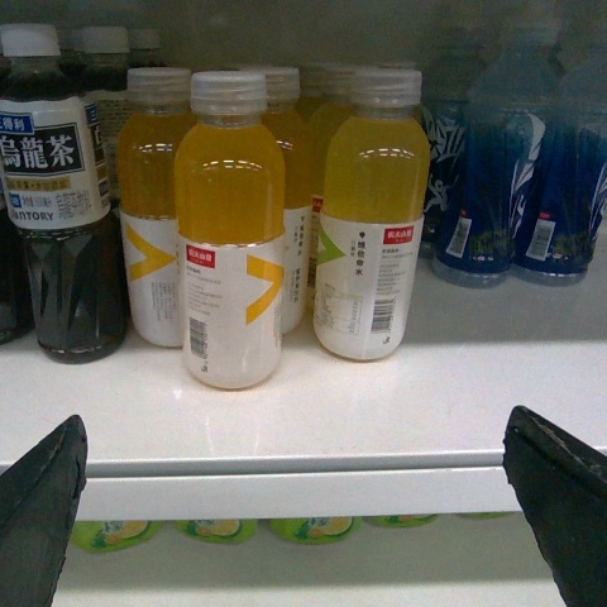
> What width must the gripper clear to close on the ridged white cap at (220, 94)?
Roughly 2.1 cm
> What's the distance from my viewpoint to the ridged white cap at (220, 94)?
Roughly 25.6 cm
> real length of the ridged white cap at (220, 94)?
Roughly 3.9 cm
